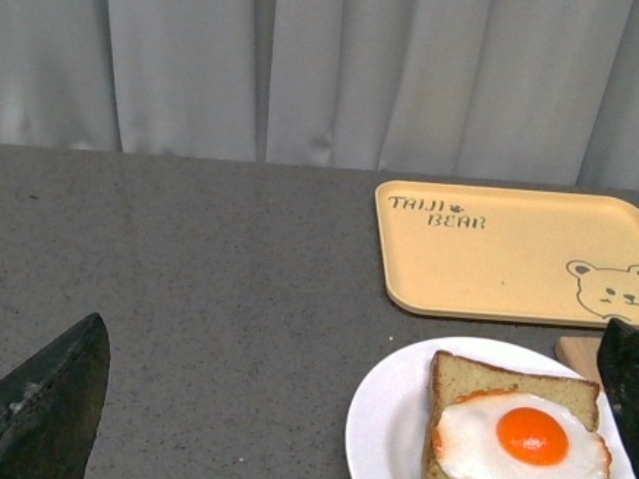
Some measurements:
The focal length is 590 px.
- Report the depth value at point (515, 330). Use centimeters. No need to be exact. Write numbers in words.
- fifty-two centimetres
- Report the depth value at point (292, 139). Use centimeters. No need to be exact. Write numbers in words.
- seventy-two centimetres
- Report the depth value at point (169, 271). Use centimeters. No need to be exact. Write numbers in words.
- fifty-five centimetres
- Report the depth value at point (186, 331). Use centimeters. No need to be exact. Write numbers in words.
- forty-eight centimetres
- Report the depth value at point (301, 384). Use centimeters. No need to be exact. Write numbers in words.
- forty-five centimetres
